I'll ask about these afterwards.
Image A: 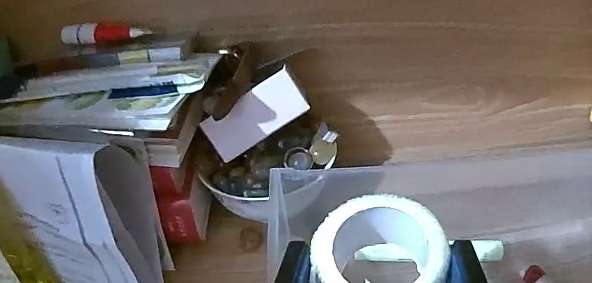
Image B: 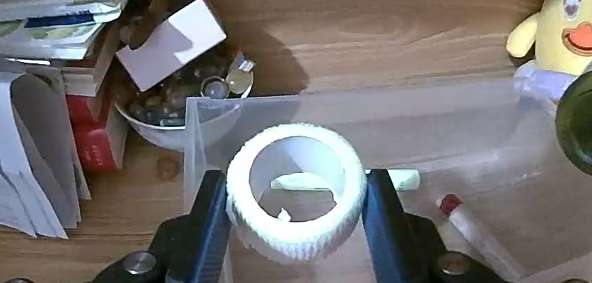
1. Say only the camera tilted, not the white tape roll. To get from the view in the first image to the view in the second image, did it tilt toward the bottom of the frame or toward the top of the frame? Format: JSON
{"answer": "toward the bottom of the frame"}
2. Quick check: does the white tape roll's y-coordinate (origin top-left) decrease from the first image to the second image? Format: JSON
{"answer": "yes"}
